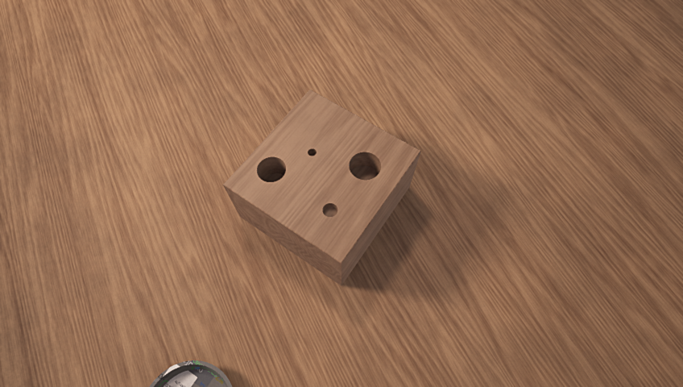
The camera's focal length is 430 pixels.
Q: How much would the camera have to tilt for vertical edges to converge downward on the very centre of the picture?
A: 26 deg
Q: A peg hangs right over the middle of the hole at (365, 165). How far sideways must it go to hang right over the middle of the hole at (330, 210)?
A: 42 millimeters
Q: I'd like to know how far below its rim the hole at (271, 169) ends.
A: 24 millimeters
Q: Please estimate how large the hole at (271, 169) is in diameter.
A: 21 millimeters
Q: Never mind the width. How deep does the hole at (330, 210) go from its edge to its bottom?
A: 6 millimeters
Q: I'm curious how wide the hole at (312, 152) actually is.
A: 6 millimeters
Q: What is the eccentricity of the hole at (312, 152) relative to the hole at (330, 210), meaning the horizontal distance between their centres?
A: 47 millimeters
